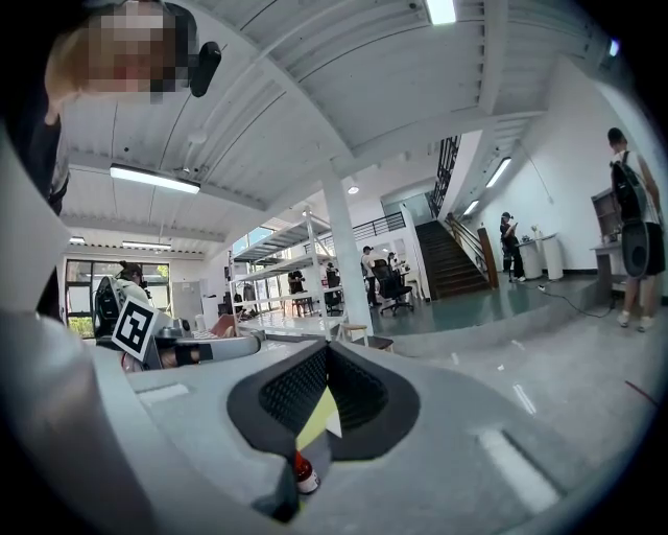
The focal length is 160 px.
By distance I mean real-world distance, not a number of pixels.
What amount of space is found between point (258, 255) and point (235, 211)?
112.7cm

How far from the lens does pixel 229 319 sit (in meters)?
2.391

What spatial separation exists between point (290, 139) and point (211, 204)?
193.9 centimetres

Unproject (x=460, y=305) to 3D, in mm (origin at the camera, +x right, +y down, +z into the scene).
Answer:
(2082, 673, 2077)

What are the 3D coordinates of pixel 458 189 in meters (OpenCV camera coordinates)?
(2.930, -1.706, 2.850)

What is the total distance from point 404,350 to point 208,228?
456.5 centimetres

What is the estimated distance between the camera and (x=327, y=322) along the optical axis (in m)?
1.531

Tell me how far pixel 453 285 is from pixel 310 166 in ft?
11.896

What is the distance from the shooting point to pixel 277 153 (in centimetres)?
178.5

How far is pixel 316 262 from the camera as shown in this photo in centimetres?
162.1

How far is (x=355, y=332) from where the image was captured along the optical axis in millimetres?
1839

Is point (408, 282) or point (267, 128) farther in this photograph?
point (408, 282)

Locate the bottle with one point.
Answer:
[304,475]

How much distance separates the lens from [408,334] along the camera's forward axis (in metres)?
1.686

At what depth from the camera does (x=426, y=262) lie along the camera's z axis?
308.4cm

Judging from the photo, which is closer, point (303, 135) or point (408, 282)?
point (303, 135)

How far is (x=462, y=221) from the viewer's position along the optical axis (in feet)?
12.402

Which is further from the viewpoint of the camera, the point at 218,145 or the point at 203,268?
the point at 203,268
